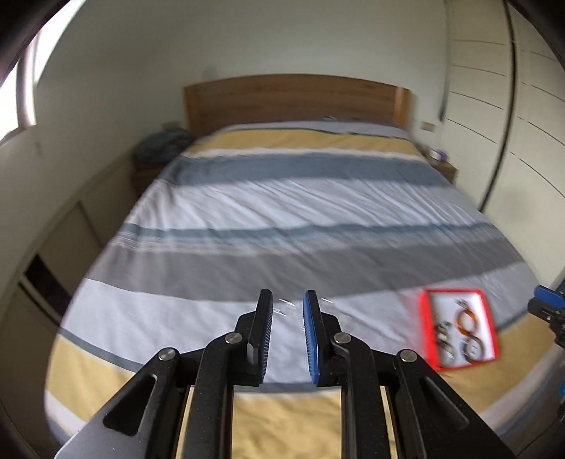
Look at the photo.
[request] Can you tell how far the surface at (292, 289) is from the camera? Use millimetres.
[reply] The depth is 497 millimetres.
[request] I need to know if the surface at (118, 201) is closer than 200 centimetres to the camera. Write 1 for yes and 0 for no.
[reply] 1
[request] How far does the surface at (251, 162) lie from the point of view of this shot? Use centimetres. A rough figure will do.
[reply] Approximately 107 centimetres.
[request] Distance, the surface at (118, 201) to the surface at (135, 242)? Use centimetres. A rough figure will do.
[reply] Looks like 102 centimetres.
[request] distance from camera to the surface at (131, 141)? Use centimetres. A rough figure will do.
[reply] Its depth is about 129 centimetres.
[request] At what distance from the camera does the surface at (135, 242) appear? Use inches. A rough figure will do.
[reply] 24 inches.
